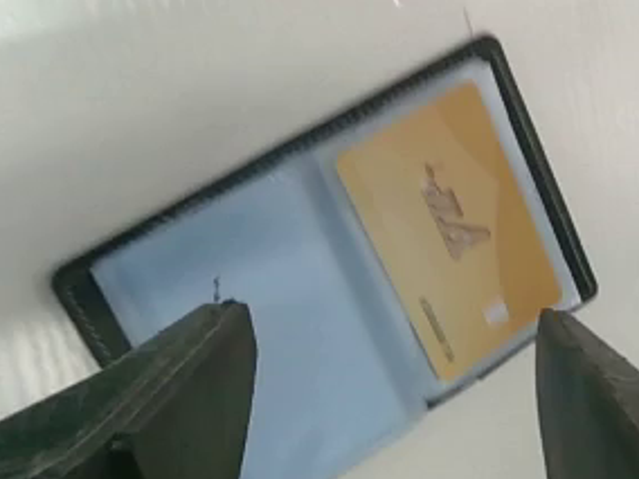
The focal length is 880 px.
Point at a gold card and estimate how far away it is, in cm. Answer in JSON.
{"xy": [433, 185], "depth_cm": 28.0}
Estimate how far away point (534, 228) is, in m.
0.300
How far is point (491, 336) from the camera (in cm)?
29.7
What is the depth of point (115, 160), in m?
0.243
